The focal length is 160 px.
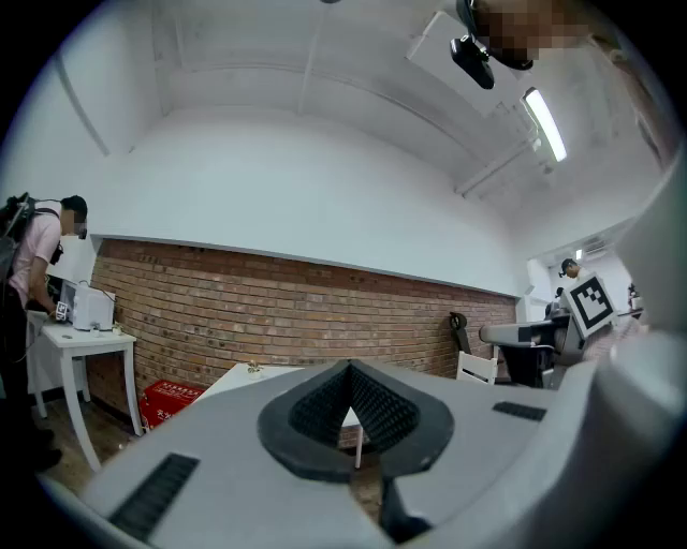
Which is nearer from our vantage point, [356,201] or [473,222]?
[356,201]

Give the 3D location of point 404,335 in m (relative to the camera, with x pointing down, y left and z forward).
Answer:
(0.465, -0.466, 1.189)

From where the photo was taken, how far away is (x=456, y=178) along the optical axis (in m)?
1.92

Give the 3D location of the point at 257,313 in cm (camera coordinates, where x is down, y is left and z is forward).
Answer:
(23.2, 53.9, 91.2)

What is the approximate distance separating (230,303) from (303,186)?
0.94m

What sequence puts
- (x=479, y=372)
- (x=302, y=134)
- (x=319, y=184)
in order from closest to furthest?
1. (x=479, y=372)
2. (x=319, y=184)
3. (x=302, y=134)

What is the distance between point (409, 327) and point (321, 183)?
131.8 cm

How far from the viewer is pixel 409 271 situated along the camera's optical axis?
3.871 feet

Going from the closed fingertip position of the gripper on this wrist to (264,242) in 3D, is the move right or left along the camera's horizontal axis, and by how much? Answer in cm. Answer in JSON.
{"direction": "left", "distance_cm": 48.3}

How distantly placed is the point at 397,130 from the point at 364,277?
1786mm

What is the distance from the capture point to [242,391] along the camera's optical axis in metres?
0.06

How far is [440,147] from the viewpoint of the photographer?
5.109 ft

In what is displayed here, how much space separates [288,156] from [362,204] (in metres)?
0.73

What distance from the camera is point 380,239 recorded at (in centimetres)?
116.2

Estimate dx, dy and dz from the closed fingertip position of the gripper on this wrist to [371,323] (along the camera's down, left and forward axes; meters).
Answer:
(0.288, -0.187, 1.021)

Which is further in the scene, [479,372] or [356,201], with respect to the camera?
[356,201]

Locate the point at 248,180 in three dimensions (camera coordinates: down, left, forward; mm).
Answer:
(-673, 676, 942)

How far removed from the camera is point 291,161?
108.9cm

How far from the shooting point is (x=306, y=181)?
3.555 ft

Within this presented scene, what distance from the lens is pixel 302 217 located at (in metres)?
1.00

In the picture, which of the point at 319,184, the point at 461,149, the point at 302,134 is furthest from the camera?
the point at 461,149

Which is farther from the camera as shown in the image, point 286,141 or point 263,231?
point 286,141

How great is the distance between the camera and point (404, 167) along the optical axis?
5.015 ft

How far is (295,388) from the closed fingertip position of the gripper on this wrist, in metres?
0.05

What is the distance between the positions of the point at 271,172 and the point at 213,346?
49.06 inches

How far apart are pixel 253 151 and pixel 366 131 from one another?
1.29m

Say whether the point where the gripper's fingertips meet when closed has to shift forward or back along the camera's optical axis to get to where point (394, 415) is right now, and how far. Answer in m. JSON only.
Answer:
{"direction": "back", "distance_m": 0.049}
